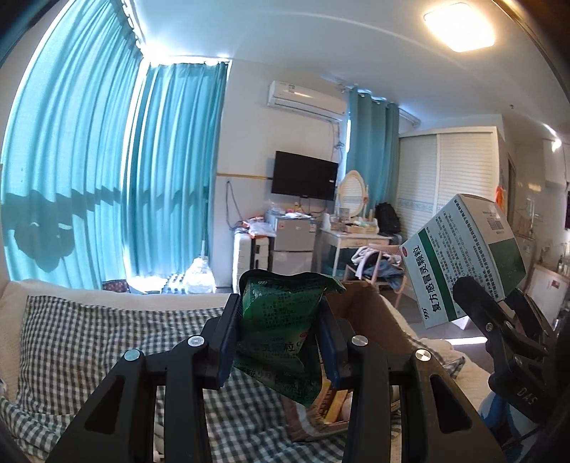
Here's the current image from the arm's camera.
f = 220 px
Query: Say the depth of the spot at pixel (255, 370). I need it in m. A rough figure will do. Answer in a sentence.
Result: From where the picture was taken, the spot at pixel (255, 370) is about 0.10 metres away.
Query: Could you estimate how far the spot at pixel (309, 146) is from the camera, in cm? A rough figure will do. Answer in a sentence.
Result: The z-distance from the camera to the spot at pixel (309, 146) is 220 centimetres.
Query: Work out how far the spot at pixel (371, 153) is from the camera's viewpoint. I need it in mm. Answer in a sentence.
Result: From the viewpoint of this photo, the spot at pixel (371, 153) is 2380 millimetres away.
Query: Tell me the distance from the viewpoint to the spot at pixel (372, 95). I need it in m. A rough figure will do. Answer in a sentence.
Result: The camera sees the spot at pixel (372, 95) at a depth of 2.22 metres.
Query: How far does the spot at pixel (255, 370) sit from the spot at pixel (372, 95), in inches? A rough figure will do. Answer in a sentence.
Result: As the crow flies, the spot at pixel (372, 95) to the spot at pixel (255, 370) is 127 inches.
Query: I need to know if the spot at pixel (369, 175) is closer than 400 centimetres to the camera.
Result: Yes
